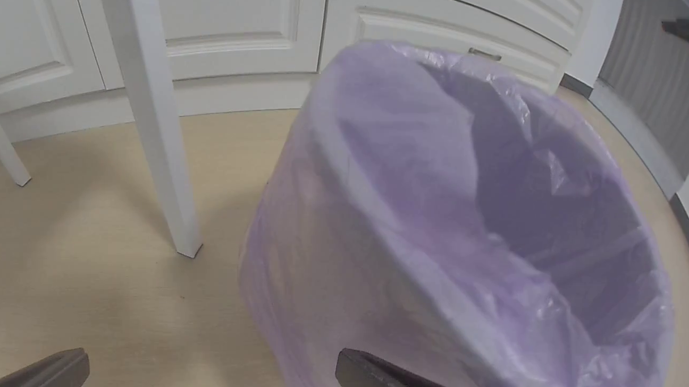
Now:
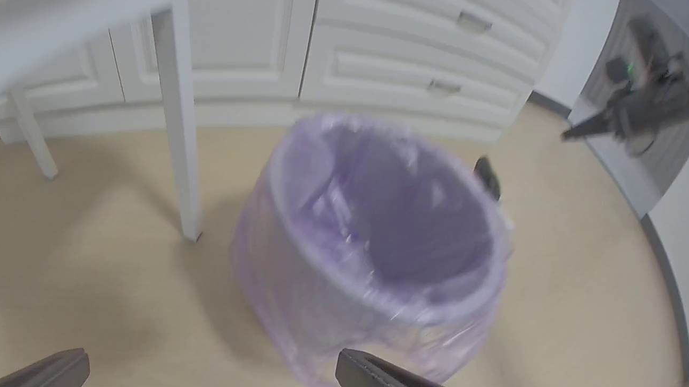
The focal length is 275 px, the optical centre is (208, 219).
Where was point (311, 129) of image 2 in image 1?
[372, 57]
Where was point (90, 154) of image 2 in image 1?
[69, 155]
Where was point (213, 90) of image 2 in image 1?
[212, 67]
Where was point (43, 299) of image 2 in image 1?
[0, 338]
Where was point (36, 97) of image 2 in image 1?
[6, 93]
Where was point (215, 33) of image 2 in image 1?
out of view
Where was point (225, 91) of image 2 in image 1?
[227, 67]
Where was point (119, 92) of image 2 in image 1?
[99, 78]
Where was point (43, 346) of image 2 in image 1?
out of view
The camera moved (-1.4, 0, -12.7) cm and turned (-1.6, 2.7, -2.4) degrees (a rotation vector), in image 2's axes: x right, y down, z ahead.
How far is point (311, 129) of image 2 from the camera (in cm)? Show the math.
In image 1: (372, 57)
Lens distortion: too large to triangulate
Depth ≈ 25.5 cm
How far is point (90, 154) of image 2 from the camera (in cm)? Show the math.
In image 1: (69, 155)
Lens distortion: too large to triangulate
Depth ≈ 61.0 cm
